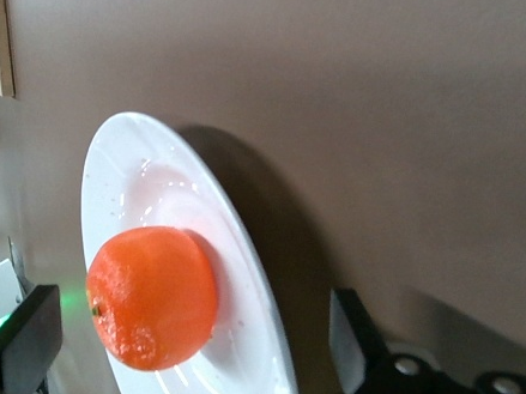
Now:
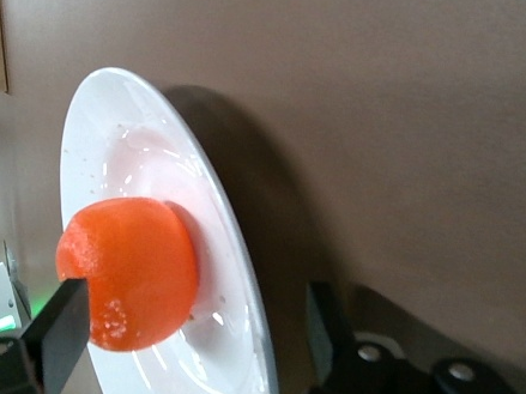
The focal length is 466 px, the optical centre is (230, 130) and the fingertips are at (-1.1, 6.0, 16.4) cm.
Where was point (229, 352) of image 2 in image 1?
[249, 370]
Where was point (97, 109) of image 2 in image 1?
[120, 145]
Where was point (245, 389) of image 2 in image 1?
out of view
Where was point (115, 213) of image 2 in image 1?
[144, 247]
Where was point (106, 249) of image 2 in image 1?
[137, 282]
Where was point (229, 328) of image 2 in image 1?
[248, 349]
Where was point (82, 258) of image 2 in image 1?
[115, 290]
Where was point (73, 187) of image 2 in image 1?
[94, 209]
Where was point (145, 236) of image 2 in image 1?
[171, 268]
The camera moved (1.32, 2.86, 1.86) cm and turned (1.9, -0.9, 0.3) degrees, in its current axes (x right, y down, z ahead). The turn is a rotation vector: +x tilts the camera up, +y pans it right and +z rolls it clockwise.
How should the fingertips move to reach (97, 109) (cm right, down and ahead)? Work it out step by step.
In image 1: (120, 145)
Lens distortion: small
Without the rotation = (120, 145) rotated by (-1.9, 0.9, -0.3) degrees = (128, 161)
Parallax in y = 161 - 109 = 52 px
Pixels from centre = 161 - 130 = 31 px
Depth = (focal length × move down - pixels from centre × move ahead) / parallax = (466 × 2.86 - 31 × 1.86) / 52 = (1332.76 - 57.66) / 52 = 1275.1 / 52 = 24.5 cm
Right of the camera = (x - centre x) × depth / focal length = (97 - 230) × 24.5 / 466 = -7.0 cm
Down from the camera = (y - centre y) × depth / focal length = (109 - 130) × 24.5 / 466 = -1.1 cm
Offset = (right, down, depth) - fingertips = (-7.0, -1.1, 24.5) - (-1.1, 6.0, 16.4) = (-5.9, -7.1, 8.1) cm
Between the fingers? no
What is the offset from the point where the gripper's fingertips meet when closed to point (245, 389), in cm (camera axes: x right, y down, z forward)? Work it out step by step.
In image 1: out of view, so can't triangulate
Depth ≈ 19.7 cm
Right of the camera ≈ 0.6 cm
Down from the camera ≈ 11.1 cm
Offset = (right, down, depth) - fingertips = (0.6, 11.1, 19.7) - (-1.1, 6.0, 16.4) = (1.7, 5.1, 3.3) cm
Between the fingers? no
